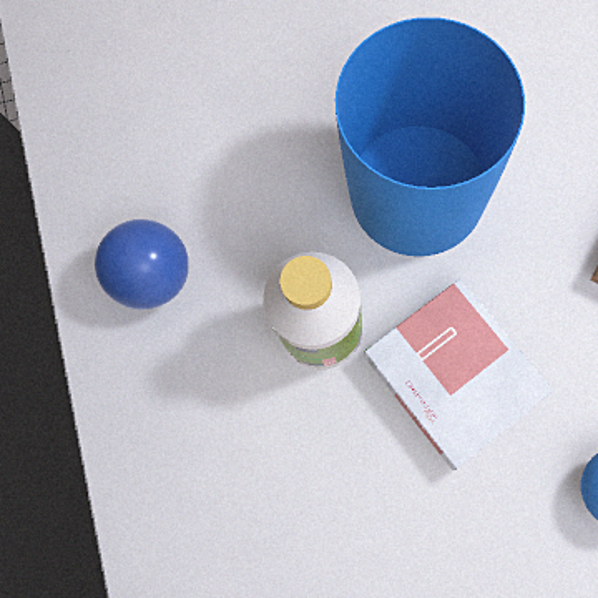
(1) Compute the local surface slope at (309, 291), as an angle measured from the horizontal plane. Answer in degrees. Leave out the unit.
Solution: 1
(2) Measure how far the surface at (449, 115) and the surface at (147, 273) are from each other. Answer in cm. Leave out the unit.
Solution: 26
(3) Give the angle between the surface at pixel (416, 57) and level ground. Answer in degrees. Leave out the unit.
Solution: 89
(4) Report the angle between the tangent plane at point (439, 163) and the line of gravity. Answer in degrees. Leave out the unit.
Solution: 90
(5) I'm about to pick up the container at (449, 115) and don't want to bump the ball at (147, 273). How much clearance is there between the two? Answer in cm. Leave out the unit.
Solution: 13
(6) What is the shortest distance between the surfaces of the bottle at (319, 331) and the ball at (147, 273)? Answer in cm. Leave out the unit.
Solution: 7
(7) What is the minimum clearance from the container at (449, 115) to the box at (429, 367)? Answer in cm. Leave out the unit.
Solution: 3
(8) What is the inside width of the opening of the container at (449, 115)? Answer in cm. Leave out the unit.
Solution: 11
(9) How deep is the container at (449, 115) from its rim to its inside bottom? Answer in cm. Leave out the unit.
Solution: 14
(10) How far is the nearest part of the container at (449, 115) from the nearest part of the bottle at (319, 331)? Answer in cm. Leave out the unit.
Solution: 5
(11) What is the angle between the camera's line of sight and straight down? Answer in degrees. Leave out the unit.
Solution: 15
